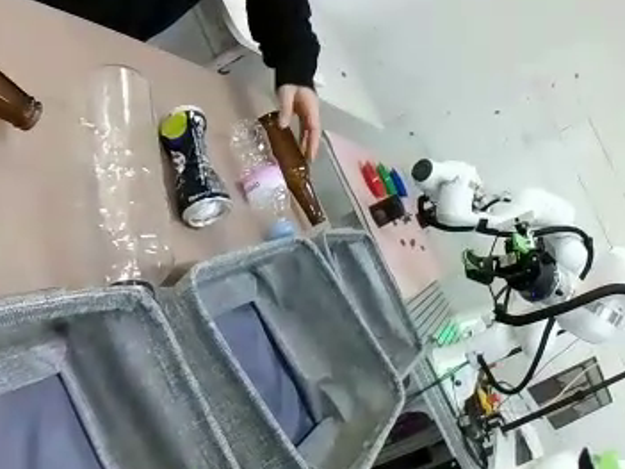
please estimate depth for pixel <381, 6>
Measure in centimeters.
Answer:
Roughly 376.4 centimeters from the viewpoint.
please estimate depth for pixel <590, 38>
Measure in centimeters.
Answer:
Roughly 354.2 centimeters from the viewpoint.
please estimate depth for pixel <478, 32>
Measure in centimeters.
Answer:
Roughly 378.7 centimeters from the viewpoint.
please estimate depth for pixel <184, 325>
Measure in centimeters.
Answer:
Roughly 46.5 centimeters from the viewpoint.
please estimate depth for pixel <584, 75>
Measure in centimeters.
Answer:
Roughly 355.5 centimeters from the viewpoint.
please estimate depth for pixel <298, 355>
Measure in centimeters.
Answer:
Roughly 73.2 centimeters from the viewpoint.
